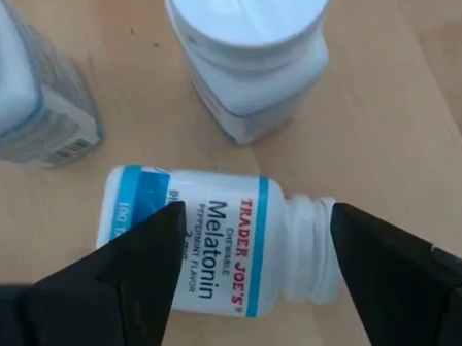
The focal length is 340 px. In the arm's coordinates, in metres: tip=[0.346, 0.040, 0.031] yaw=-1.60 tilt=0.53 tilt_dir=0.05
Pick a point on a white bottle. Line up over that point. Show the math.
White bottle: at (208, 248)
Going straight down, the gripper lands at: (261, 217)
Error right in the image: about -0.017 m
Error up in the image: about -0.009 m
Image right, in the arm's axes = (cos(yaw), sin(yaw)) = (cos(-1.60), sin(-1.60)) = (-0.029, -1.000)
Image up, in the arm's axes = (-sin(yaw), cos(yaw)) = (1.000, -0.029)
Move = error right * image right + error up * image up = -0.017 * (-0.029, -1.000) + (-0.009) * (1.000, -0.029) = (-0.009, 0.017) m
Goal = tip + move = (0.346, 0.040) + (-0.009, 0.017) = (0.337, 0.057) m
Distance to move = sqrt((-0.009)^2 + 0.017^2) = 0.019 m
Lined up before moving (within 0.02 m)? 0.019 < 0.02, so yes
